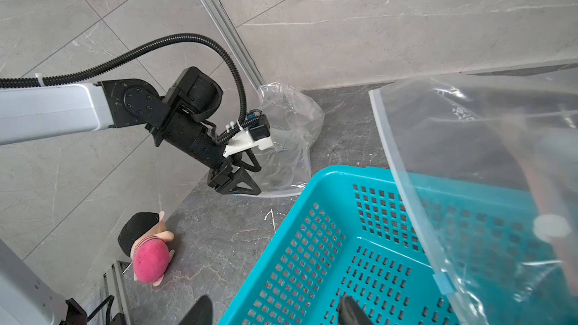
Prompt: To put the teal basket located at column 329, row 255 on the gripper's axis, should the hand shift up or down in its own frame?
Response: down

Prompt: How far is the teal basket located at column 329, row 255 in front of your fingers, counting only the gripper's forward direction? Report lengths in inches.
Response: 6.6 inches

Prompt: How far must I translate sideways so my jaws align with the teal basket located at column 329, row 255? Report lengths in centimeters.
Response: 6.6 centimeters right

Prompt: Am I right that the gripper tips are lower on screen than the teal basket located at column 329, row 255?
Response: yes

